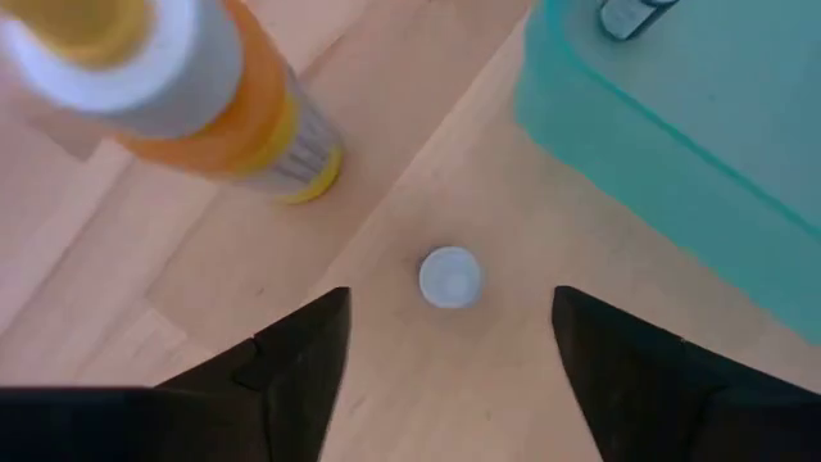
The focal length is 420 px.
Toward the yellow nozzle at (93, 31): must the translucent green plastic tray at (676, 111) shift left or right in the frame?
left
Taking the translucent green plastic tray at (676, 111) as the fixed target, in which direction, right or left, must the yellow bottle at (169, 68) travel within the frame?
right
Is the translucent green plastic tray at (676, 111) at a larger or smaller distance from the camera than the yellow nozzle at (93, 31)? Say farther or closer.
farther
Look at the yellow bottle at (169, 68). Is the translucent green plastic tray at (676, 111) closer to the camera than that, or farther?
farther
